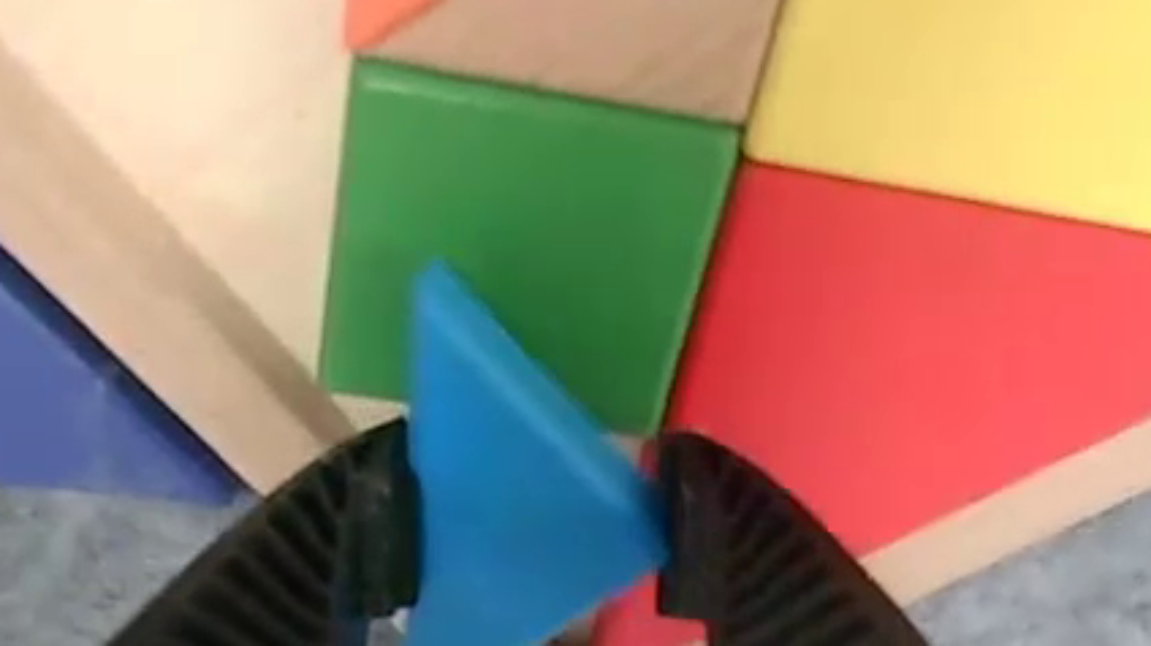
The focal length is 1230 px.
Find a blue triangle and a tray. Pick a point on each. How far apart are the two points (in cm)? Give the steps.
Blue triangle: at (500, 546), depth ≈ 11.0 cm
Tray: at (28, 177), depth ≈ 12.1 cm
Gap across the image ≈ 5.8 cm
Depth gap = 12.1 - 11.0 = 1.1 cm
Straight-line distance = √(gap across the image² + depth gap²) = √(5.8² + 1.1²) = 5.9 cm
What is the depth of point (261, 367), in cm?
13.6
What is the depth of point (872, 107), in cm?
11.6
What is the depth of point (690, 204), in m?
0.122
